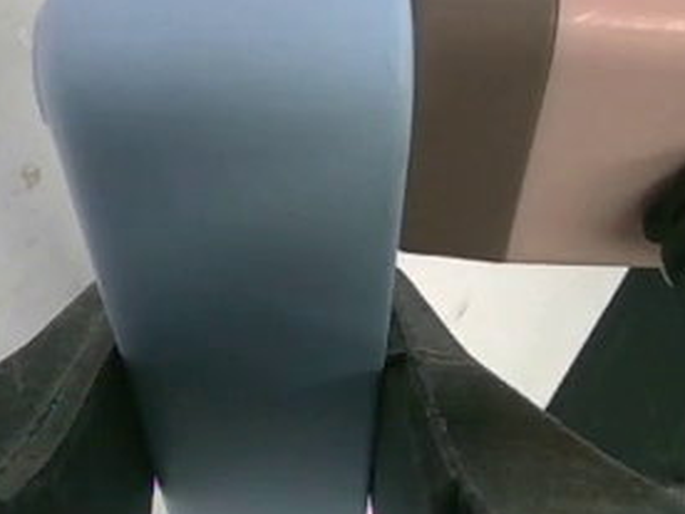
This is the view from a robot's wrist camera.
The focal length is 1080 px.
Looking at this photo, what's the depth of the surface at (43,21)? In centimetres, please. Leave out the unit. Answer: 7.6
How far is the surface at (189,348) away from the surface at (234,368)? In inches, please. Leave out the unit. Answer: 0.2
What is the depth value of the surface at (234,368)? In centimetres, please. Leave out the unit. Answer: 10.6
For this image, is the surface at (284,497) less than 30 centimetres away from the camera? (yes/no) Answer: yes
